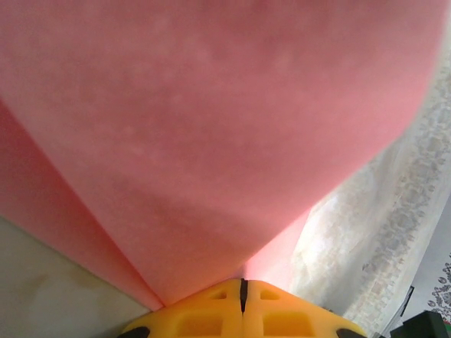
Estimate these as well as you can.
Input: Compute the distance from the fingertips to the pink paper plane at pixel (x=215, y=137). (Unit: cm) Return JSON.
Output: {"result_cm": 5.2}
